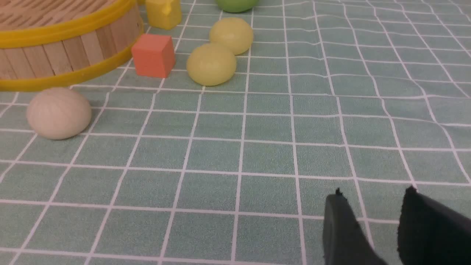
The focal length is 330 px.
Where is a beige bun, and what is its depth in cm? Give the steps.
Location: (59, 113)
Endpoints: (53, 88), (64, 138)
Span in pixels = √((64 − 53)² + (138 − 88)²) = 51 px
Real span ≈ 4.9 cm
Distance = focal length × real span / span in pixels = 330 × 4.9 / 51 = 31.7 cm
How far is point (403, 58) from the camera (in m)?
0.42
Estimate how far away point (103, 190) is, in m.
0.28
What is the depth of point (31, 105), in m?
0.31
